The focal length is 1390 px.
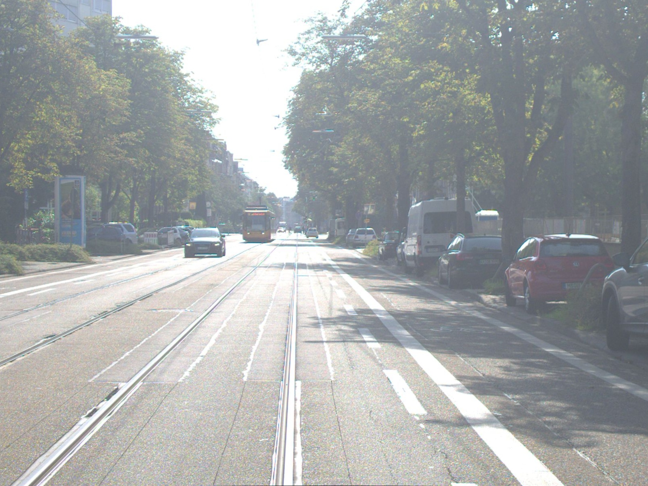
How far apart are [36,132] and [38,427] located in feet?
158

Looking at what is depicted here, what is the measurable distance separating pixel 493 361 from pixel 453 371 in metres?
1.25

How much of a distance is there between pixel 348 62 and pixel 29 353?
151 ft

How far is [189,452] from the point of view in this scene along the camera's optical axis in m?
9.12

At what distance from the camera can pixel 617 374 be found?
48.5ft

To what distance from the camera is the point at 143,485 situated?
26.0ft

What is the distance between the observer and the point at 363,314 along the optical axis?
22794 mm

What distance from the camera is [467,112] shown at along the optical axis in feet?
137

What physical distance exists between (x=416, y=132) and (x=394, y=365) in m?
37.0

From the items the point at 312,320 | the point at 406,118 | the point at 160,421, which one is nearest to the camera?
the point at 160,421

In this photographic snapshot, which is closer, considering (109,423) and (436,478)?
(436,478)

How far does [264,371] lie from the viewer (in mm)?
13846

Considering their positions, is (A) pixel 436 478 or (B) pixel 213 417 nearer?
(A) pixel 436 478

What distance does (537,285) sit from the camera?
25679 millimetres

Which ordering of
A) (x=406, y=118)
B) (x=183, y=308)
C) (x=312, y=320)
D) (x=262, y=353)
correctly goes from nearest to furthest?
(x=262, y=353), (x=312, y=320), (x=183, y=308), (x=406, y=118)

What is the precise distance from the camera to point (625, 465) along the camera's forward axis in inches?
357

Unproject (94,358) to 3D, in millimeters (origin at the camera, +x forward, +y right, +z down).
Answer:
(15096, -2499, 1245)

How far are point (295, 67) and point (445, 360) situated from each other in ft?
160

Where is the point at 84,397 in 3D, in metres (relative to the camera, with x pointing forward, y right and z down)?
(11.82, -2.04, 1.30)

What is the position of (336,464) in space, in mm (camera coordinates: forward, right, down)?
(8815, 81, 1399)

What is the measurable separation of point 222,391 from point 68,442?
123 inches

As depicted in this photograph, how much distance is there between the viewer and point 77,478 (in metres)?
8.20

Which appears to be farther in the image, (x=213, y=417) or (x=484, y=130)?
(x=484, y=130)
